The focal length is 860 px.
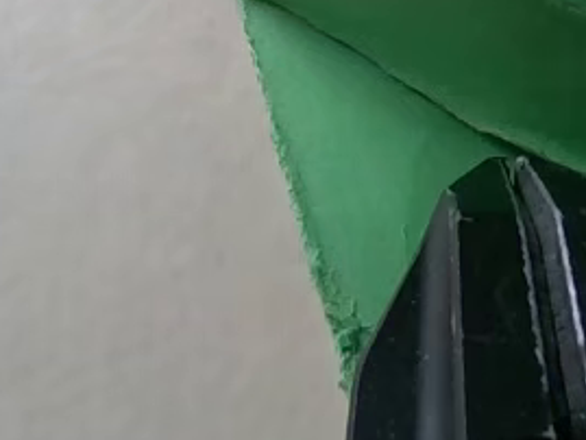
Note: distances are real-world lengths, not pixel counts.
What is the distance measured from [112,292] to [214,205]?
1.4cm

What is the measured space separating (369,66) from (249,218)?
2.4cm

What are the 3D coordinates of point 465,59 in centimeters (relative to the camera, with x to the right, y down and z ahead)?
(1.8, -1.7, 8.9)

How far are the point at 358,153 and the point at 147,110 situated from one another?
0.089 feet

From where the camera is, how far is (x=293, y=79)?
10.6cm

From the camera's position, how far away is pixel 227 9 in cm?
11.4

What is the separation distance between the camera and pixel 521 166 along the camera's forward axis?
3.34 inches

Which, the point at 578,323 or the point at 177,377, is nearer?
the point at 578,323

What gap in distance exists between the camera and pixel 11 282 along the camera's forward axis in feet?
0.34

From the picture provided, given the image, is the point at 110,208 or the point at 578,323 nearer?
the point at 578,323

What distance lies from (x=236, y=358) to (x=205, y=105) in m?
0.03

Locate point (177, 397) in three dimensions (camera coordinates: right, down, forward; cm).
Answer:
(-1.2, 1.8, 9.5)

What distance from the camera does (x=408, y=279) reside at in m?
0.08

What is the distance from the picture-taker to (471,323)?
0.06m

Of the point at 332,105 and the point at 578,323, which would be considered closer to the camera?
the point at 578,323

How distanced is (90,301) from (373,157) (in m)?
0.04

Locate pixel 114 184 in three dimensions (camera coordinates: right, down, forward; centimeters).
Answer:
(-2.0, -0.4, 10.5)

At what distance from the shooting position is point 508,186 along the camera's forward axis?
83 millimetres

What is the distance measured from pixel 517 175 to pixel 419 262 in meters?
0.02

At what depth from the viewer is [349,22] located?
3.98 inches

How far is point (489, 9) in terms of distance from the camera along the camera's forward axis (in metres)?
0.07
